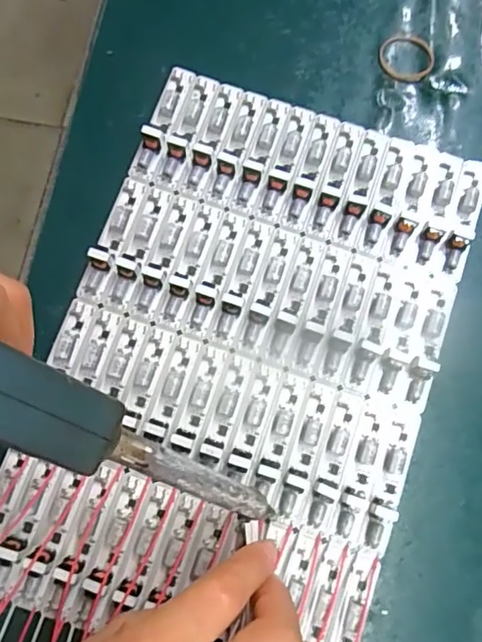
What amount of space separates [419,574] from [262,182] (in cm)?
21.9

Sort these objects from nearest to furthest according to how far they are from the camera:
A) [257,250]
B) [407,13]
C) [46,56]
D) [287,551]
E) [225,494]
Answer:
[225,494]
[287,551]
[257,250]
[407,13]
[46,56]

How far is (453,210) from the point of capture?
0.289m

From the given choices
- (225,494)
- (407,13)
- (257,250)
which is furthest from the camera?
(407,13)

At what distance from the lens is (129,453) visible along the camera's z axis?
18.9cm

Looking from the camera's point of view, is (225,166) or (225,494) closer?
(225,494)

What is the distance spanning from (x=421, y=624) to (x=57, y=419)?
204mm

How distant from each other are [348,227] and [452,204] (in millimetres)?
60

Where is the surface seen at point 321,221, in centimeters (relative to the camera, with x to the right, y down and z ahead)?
(4.5, -5.5, 28.9)

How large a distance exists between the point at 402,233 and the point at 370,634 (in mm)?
205

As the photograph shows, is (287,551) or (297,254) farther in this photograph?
(297,254)

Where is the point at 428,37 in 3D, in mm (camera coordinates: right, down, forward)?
(114, -171, 319)

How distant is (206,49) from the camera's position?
1.040 ft

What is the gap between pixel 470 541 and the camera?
25.5cm

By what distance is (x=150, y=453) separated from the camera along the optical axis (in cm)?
19.4

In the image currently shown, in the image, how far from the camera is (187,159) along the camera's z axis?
0.971ft

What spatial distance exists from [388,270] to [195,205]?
11.3cm

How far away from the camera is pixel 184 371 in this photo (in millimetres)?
274

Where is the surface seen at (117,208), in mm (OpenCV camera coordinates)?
(-67, -61, 290)

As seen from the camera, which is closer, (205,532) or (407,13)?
(205,532)

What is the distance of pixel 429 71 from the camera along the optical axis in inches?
12.21

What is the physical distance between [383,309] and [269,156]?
10.7 cm

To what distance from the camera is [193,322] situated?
279 mm
